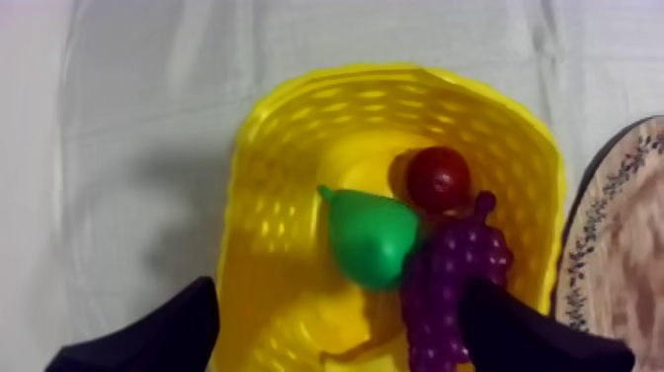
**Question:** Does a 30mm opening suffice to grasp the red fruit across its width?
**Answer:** No.

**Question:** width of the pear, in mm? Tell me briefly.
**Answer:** 62mm, roughly.

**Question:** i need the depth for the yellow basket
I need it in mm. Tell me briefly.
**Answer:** Looks like 268mm.

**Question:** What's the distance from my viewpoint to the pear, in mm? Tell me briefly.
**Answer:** Maybe 268mm.

